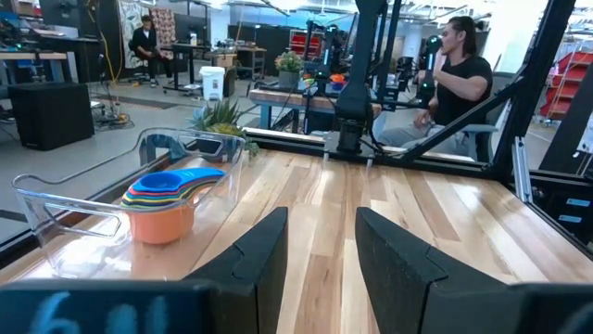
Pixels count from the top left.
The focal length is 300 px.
Query: Tell me how far into the scene point (405, 43) sits, measured from the camera. Tell me briefly.
Result: The depth is 339.4 cm.
Query: From the camera's point of view, is point (23, 36) or point (318, 232) farther away? Tell me briefly.
Result: point (23, 36)
Query: Is it point (383, 234) or point (127, 271) that's closer to the camera? Tell me briefly.
Result: Point (383, 234) is in front.
